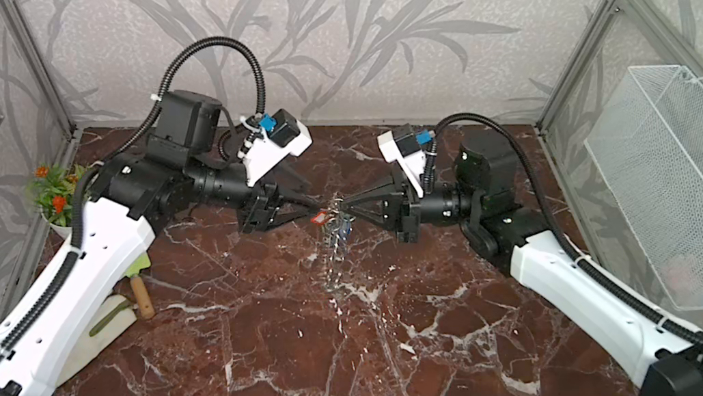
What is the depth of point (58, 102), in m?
1.192
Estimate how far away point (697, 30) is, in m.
0.833
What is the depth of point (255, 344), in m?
0.894
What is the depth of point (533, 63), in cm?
116.5
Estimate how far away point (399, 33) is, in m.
1.101
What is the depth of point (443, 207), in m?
0.667
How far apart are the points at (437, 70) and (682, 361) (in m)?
0.851
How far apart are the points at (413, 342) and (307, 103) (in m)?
0.610
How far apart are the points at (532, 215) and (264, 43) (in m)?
0.697
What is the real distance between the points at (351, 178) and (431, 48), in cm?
34.3
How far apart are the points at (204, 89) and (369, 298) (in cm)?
62.3
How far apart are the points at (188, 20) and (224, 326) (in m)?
0.624
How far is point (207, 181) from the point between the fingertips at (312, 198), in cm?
15.1
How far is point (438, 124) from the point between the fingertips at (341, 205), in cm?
17.1
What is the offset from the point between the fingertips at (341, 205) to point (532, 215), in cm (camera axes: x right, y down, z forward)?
22.4, 0.5, -9.1
